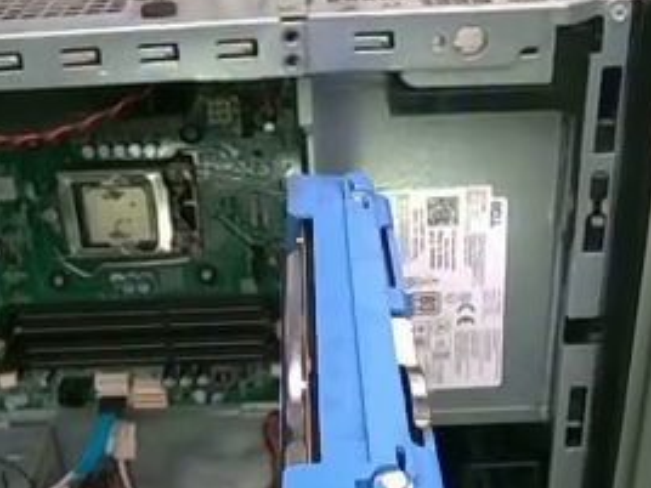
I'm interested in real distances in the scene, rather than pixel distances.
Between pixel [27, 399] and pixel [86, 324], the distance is 6.4 cm.
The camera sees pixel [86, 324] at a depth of 48.6 cm.
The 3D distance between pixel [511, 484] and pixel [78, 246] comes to 23.3 cm.
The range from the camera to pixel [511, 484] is 36.6 cm.
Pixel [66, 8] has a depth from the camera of 28.7 cm.
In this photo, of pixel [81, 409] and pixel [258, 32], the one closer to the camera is pixel [258, 32].
